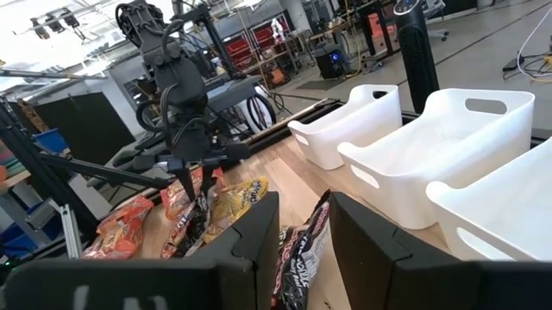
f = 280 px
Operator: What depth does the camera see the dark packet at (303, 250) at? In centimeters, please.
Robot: Close to 28.5 cm.
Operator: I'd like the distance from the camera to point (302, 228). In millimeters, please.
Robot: Roughly 308 mm from the viewpoint.
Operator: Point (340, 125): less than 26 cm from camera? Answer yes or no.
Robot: no
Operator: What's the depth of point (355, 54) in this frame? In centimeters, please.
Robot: Roughly 490.5 cm from the viewpoint.
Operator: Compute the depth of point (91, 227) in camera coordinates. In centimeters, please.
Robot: 71.2 cm or so.
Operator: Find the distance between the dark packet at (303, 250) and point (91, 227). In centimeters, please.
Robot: About 67.0 cm apart.
